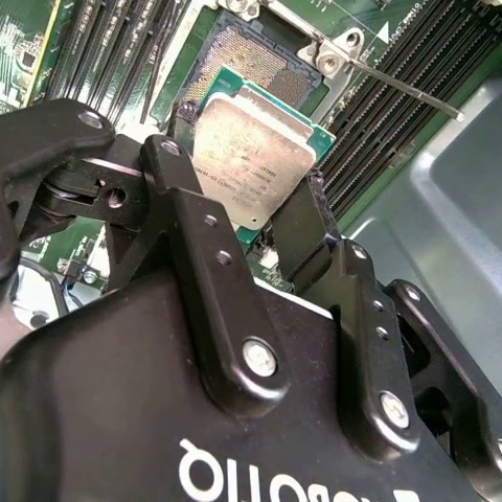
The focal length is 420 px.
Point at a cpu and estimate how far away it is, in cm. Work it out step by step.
Pixel: (251, 151)
Edges: (196, 120), (295, 186)
Apparent size = sqrt((295 - 196)**2 + (186 - 120)**2) = 119 px
True size ~ 4.4 cm
Depth = focal length * true size / apparent size = 420 * 4.4 / 119 = 15.5 cm
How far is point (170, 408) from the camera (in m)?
0.061
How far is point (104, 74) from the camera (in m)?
0.180
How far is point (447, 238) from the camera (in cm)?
17.3
